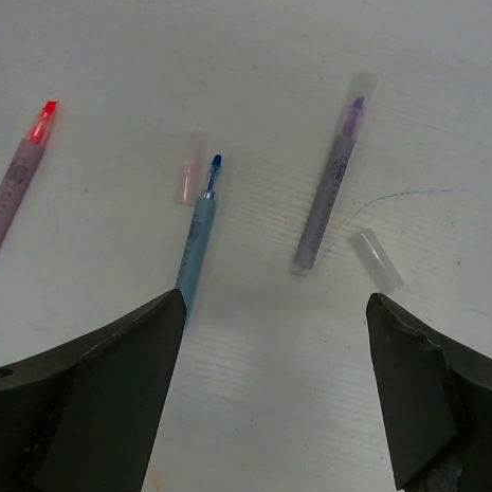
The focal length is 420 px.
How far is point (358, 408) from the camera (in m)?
0.241
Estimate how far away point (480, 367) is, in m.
0.084
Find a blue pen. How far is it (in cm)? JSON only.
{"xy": [205, 205], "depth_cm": 22.8}
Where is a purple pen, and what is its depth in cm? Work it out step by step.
Location: (363, 82)
Edges: (300, 275), (366, 73)
Size in the image = √((366 − 300)² + (275 − 73)²) = 213 px
True size ≈ 12.3 cm
Depth = focal length × true size ÷ size in the image = 420 × 12.3 ÷ 213 = 24.3 cm
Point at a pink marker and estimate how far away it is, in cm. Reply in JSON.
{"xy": [18, 177], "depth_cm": 22.5}
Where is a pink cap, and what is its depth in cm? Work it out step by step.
Location: (192, 176)
Edges: (187, 204), (199, 132)
Size in the image = √((199 − 187)² + (204 − 132)²) = 73 px
True size ≈ 4.1 cm
Depth = focal length × true size ÷ size in the image = 420 × 4.1 ÷ 73 = 23.6 cm
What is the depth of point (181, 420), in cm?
23.7
